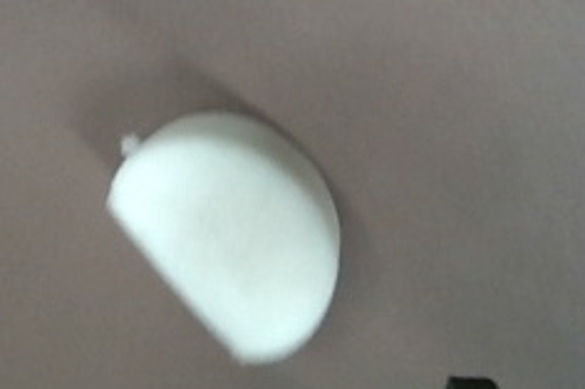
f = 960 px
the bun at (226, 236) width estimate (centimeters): 6.3
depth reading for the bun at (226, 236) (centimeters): 23.8
